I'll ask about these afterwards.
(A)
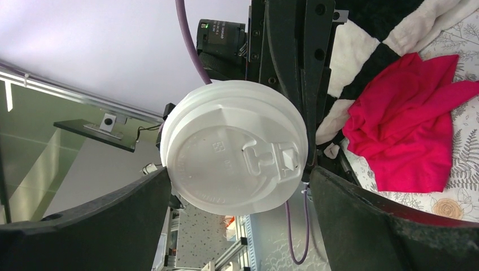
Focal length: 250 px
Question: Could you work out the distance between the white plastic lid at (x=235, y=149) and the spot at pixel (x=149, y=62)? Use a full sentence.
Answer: Measured in 3D, the distance from the white plastic lid at (x=235, y=149) to the spot at pixel (x=149, y=62) is 665 millimeters.

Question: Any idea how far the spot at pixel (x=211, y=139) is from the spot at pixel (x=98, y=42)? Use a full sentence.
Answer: The segment joining the spot at pixel (x=211, y=139) and the spot at pixel (x=98, y=42) has a length of 691 millimeters.

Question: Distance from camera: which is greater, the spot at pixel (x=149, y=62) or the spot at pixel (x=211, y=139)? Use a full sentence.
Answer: Comparing the spot at pixel (x=211, y=139) and the spot at pixel (x=149, y=62), the more distant object is the spot at pixel (x=149, y=62).

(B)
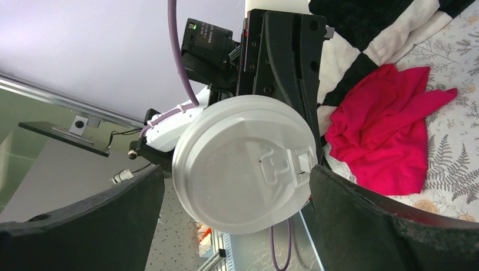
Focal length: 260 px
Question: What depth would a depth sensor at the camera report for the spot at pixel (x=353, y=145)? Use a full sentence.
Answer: Relative to the camera, the spot at pixel (x=353, y=145) sits at a depth of 561 millimeters.

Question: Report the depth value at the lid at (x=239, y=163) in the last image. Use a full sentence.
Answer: The estimated depth of the lid at (x=239, y=163) in the last image from the camera is 151 millimeters.

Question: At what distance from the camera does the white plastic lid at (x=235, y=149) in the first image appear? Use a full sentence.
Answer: Judging by eye, the white plastic lid at (x=235, y=149) in the first image is 130 millimeters from the camera.

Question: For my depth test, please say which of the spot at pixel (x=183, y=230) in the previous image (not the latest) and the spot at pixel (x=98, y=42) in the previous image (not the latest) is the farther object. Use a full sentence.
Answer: Depth comparison of the spot at pixel (x=183, y=230) in the previous image (not the latest) and the spot at pixel (x=98, y=42) in the previous image (not the latest): the farther is the spot at pixel (x=183, y=230) in the previous image (not the latest).

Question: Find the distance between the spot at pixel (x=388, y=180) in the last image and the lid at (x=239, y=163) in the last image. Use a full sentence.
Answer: The vector from the spot at pixel (x=388, y=180) in the last image to the lid at (x=239, y=163) in the last image has a length of 452 millimeters.

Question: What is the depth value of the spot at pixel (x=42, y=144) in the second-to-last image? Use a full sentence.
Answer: The spot at pixel (x=42, y=144) in the second-to-last image sits 3024 millimeters from the camera.

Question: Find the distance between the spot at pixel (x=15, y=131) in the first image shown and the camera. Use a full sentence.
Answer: Judging by eye, the spot at pixel (x=15, y=131) in the first image shown is 2846 millimeters from the camera.

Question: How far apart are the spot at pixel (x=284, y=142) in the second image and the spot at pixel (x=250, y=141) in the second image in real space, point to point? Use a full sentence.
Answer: The 3D distance between the spot at pixel (x=284, y=142) in the second image and the spot at pixel (x=250, y=141) in the second image comes to 21 millimeters.

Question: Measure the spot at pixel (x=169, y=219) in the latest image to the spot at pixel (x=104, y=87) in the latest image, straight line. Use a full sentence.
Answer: The distance from the spot at pixel (x=169, y=219) in the latest image to the spot at pixel (x=104, y=87) in the latest image is 1967 millimeters.

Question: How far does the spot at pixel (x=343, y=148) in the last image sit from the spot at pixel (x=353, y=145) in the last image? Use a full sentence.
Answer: distance from the spot at pixel (x=353, y=145) in the last image to the spot at pixel (x=343, y=148) in the last image is roughly 22 millimeters

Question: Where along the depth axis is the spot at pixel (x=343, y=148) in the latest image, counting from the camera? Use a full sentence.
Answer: The spot at pixel (x=343, y=148) in the latest image sits 572 millimeters from the camera.

